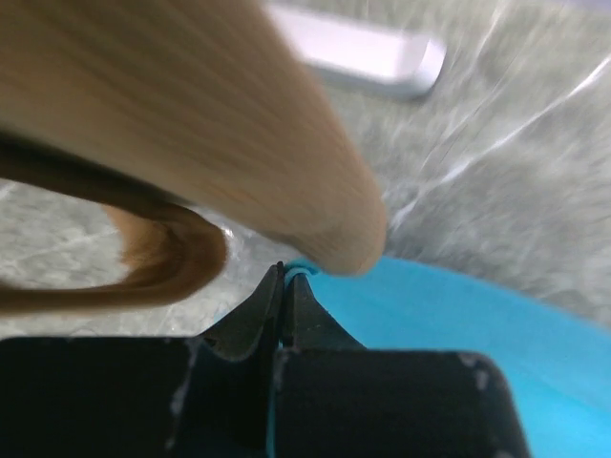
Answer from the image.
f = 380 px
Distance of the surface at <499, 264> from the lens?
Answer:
It's 21.4 centimeters away.
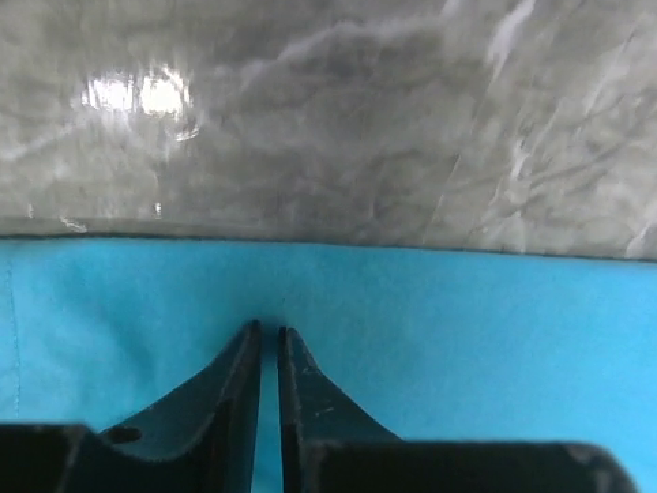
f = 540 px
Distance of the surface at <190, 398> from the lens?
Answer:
It's 9.0 centimeters away.
